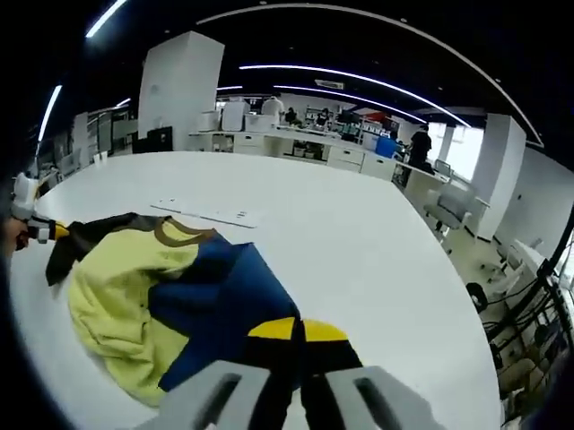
Out of pixel <378, 149> and the standing person at pixel <419, 149>, which one is the farther away?
standing person at pixel <419, 149>
What is the depth value of the pale strip at pixel <206, 212> (feet)?
1.2
Estimate the distance from the camera to pixel <175, 107>. Answer in feet.
5.6
How far away from the viewer does pixel <160, 103> sit (feet)?
5.3
How far into the scene is pixel <324, 195>, counting from the camera (feet)?
1.7
I'd like to know the distance between the standing person at pixel <419, 149> and pixel <160, 103>. Answer in feet.
15.2
Depth check: is pixel <442, 198> in front of pixel <413, 308> from the camera's point of view?
no
Is pixel <229, 374> nearer than 0.39 feet to the camera or not?
yes
